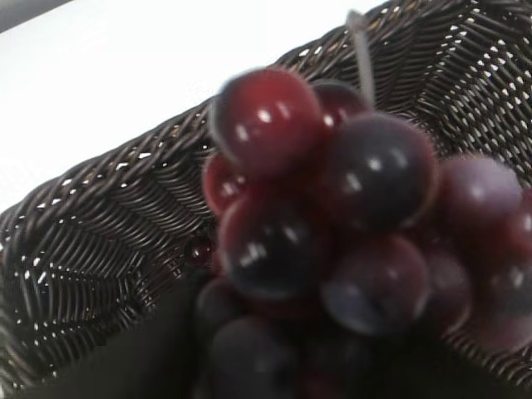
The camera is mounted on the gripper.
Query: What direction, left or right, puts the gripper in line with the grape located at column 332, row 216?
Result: right
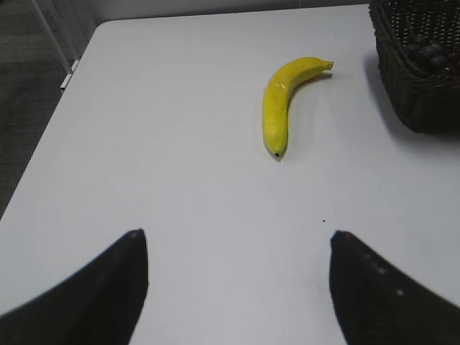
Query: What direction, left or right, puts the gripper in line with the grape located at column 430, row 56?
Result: right
